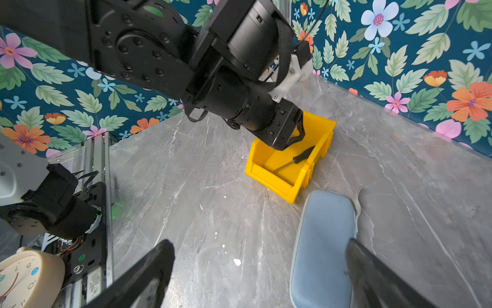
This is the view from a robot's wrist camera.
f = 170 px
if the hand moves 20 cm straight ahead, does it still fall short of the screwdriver yes
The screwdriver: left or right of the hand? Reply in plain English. The screwdriver? right.
